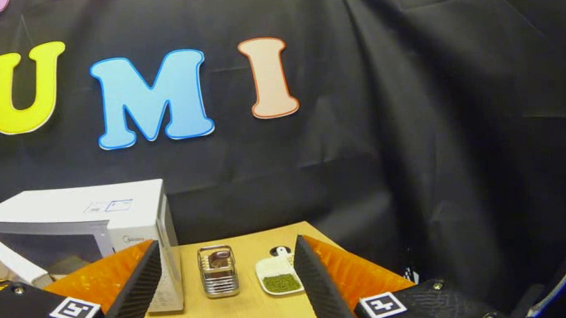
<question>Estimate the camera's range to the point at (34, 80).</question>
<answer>About 51 cm.</answer>
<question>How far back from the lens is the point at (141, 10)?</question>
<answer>About 64 cm.</answer>
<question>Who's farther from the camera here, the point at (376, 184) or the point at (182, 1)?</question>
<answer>The point at (376, 184).</answer>
